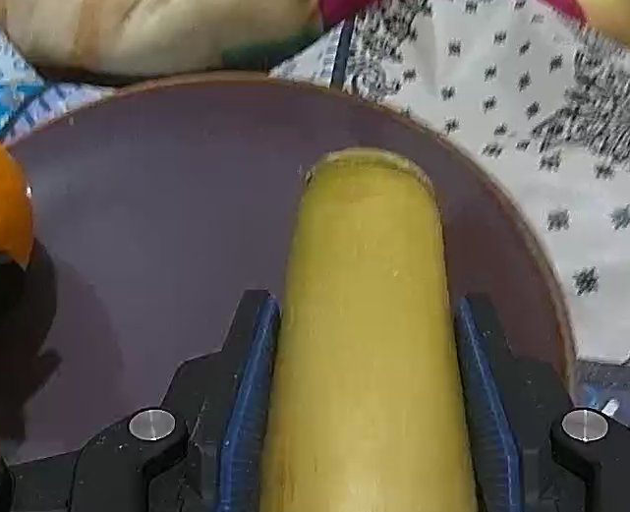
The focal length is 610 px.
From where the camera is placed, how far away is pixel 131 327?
15.8cm

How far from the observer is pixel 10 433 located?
0.469 ft

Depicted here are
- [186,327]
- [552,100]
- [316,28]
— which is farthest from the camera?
[316,28]

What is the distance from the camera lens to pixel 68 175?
0.606 ft

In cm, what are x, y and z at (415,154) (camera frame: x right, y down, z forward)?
(2.8, -2.8, 16.5)

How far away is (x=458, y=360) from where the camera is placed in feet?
0.351

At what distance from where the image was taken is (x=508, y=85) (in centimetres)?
25.1

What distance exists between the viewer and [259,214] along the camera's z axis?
6.77 inches

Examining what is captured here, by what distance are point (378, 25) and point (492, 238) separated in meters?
0.187

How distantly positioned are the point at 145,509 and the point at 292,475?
28 mm

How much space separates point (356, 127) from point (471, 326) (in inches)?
3.41

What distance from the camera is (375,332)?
0.104m

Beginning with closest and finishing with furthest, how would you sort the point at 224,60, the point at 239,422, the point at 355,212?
the point at 239,422 → the point at 355,212 → the point at 224,60

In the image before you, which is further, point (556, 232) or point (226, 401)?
point (556, 232)

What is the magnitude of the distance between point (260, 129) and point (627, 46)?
0.246 metres

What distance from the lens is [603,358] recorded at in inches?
5.60

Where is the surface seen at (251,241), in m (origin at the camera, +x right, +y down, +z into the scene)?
(-0.018, -0.004, 0.168)

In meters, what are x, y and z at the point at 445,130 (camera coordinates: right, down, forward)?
(0.056, -0.054, 0.253)

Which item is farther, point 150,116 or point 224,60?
point 224,60

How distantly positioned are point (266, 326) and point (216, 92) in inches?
4.17

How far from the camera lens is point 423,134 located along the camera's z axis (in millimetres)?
166

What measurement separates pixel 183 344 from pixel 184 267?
0.076 feet

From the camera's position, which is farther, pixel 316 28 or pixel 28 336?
pixel 316 28
